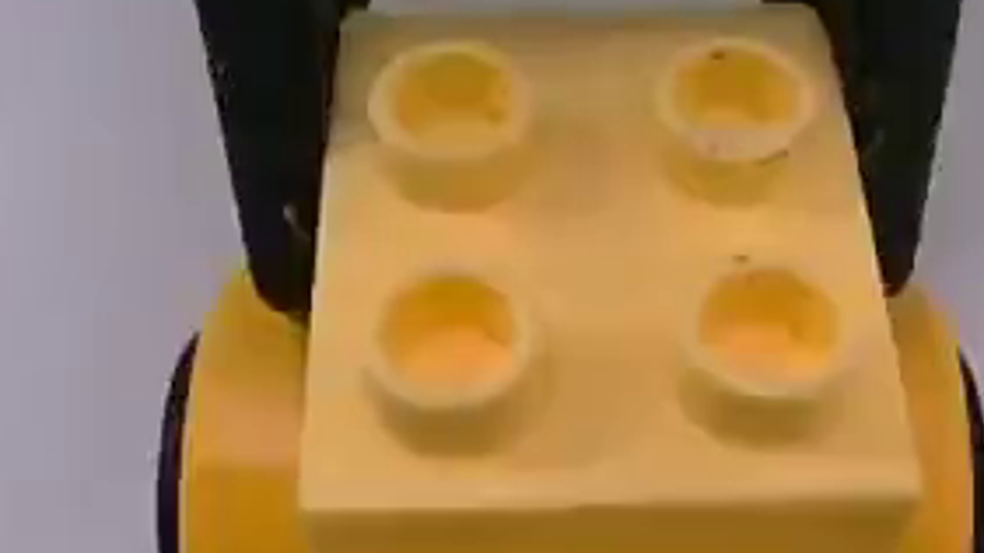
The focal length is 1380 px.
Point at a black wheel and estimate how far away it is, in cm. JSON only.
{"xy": [183, 376], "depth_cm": 10.5}
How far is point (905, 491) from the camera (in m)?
0.076
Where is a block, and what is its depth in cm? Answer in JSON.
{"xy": [604, 386], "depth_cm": 7.9}
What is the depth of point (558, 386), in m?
0.079
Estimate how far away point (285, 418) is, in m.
0.096
